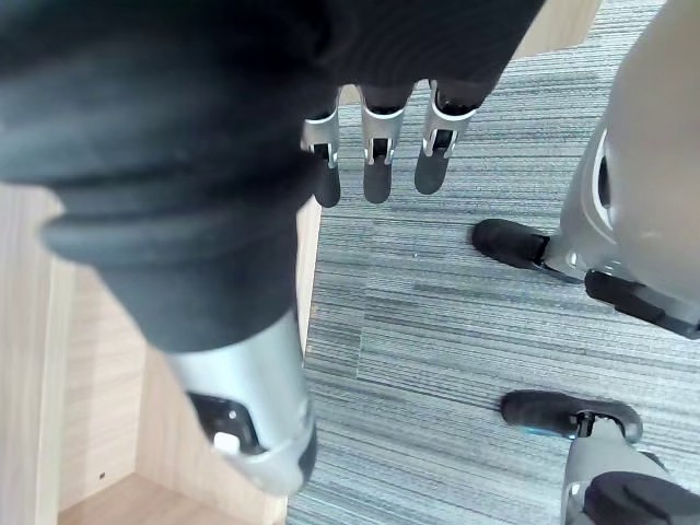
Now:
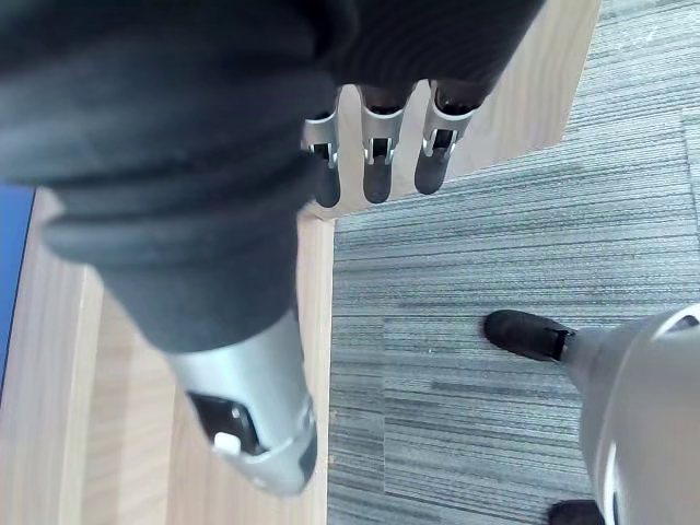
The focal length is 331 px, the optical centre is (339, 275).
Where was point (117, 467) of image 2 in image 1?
[97, 340]
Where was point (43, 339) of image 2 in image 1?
hidden
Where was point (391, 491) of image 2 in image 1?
[362, 377]
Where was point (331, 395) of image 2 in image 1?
[314, 292]
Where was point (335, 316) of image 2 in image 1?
[325, 216]
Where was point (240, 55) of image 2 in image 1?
on the gripper
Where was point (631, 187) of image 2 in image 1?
hidden
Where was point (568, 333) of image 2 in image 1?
[550, 239]
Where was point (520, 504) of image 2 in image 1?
[477, 391]
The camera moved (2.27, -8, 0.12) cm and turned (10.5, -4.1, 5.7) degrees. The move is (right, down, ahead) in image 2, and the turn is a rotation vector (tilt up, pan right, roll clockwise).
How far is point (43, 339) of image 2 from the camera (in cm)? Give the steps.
Same point in image 1: hidden, so can't triangulate
Depth ≈ 30.4 cm
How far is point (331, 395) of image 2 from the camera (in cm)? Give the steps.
Same point in image 1: (314, 292)
Lens distortion: small
Without the rotation = (314, 292) rotated by (-10.5, 4.1, -5.7) degrees = (342, 355)
Shift in y = 355 - 395 = -40 px
Pixels from centre = 355 - 275 = 80 px
Depth = (focal length × move down - pixels from centre × move ahead) / shift = (331 × (-8) - 80 × 0.12) / (-40) = (-2648 - 9.6) / (-40) = -2657.6 / (-40) = 66.4 cm
